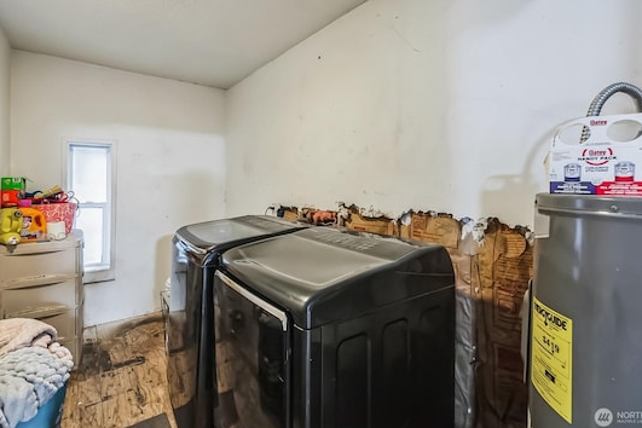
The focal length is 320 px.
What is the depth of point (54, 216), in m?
2.420
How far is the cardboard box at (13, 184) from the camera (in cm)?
229.9
